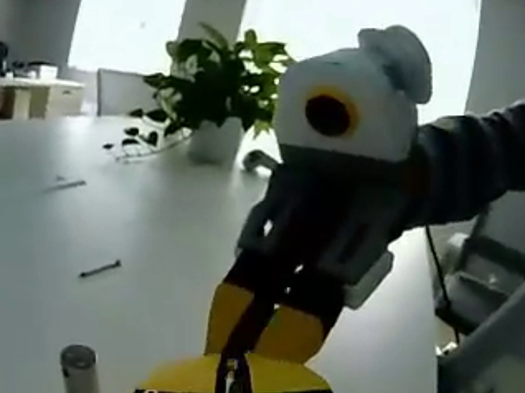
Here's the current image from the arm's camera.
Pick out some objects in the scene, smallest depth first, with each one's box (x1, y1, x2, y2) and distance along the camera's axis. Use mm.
- green potted plant: [122, 23, 292, 163]; 821 mm
- gray mesh office chair: [97, 69, 157, 116]; 1664 mm
- white cabinet: [43, 86, 84, 119]; 2889 mm

